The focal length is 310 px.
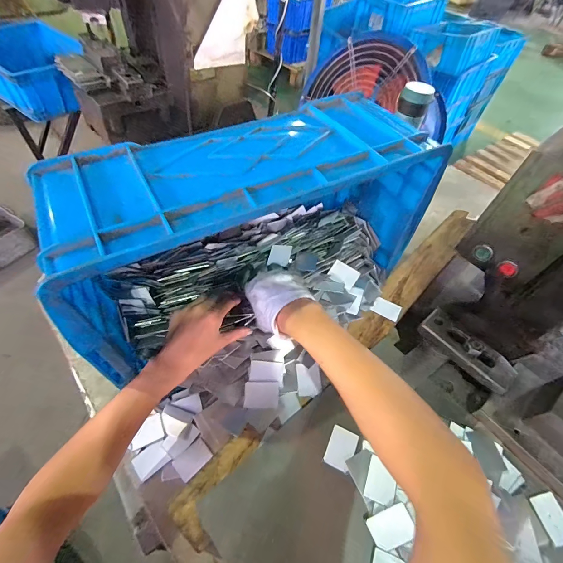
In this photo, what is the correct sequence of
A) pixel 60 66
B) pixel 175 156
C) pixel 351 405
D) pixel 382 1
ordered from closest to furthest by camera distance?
pixel 351 405 < pixel 175 156 < pixel 60 66 < pixel 382 1

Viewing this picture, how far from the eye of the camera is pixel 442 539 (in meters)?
0.187

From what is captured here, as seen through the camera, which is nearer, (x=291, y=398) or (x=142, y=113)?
(x=291, y=398)

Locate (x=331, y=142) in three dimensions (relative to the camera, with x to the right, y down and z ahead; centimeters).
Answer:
(5.8, -16.3, 36.5)

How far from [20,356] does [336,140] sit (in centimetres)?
145.9

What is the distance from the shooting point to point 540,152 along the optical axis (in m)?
0.418

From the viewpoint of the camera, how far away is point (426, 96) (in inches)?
25.39

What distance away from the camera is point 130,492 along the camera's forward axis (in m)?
0.425

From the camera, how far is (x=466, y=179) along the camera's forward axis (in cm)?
91.1

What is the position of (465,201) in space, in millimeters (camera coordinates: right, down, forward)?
(544, -238, 924)

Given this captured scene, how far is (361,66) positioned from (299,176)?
0.983m

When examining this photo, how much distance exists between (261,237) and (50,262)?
12.30 inches

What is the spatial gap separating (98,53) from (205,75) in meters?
0.337

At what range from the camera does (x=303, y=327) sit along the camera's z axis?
0.315m

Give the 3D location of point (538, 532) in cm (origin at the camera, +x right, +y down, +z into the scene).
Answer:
(29.7, 29.1, 36.1)

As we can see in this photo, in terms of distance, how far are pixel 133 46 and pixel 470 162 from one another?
206.3cm

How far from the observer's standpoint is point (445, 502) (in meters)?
0.198

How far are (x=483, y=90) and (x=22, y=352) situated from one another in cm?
302.3

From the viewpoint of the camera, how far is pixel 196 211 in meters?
0.285

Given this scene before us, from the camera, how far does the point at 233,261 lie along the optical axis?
506 mm

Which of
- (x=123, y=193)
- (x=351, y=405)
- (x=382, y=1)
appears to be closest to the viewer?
(x=351, y=405)

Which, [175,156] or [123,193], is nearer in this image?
[123,193]

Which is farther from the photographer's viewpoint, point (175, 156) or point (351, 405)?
point (175, 156)
